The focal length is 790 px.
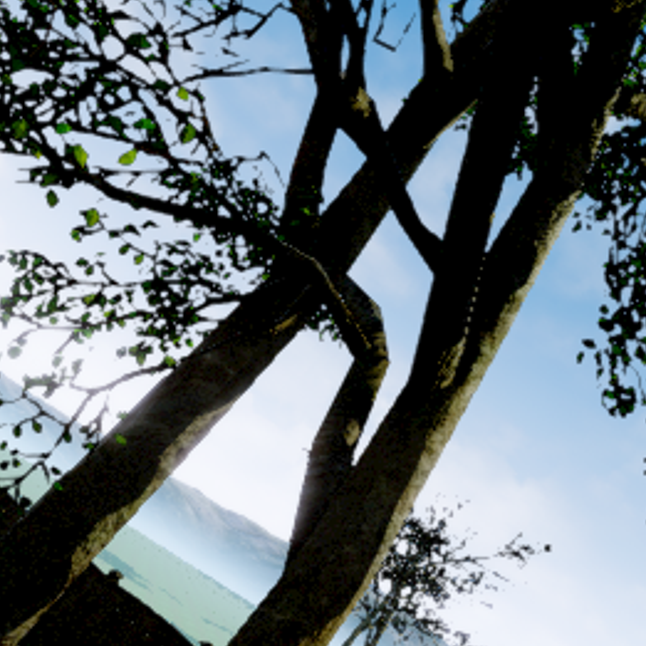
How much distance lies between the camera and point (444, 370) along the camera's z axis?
4.12 m

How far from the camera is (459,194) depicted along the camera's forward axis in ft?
12.5

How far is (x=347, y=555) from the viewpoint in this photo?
370 centimetres

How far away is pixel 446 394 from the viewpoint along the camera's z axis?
4.15 meters

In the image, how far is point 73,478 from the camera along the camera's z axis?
8.95 metres

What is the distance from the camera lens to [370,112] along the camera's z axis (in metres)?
4.26

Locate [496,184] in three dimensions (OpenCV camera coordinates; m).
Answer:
(0.85, -0.64, 3.74)

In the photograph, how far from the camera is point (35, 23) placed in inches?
200

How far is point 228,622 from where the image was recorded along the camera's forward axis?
6760 centimetres

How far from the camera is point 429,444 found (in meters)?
4.04

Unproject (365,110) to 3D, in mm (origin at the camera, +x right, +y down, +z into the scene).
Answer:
(260, -1053, 4166)
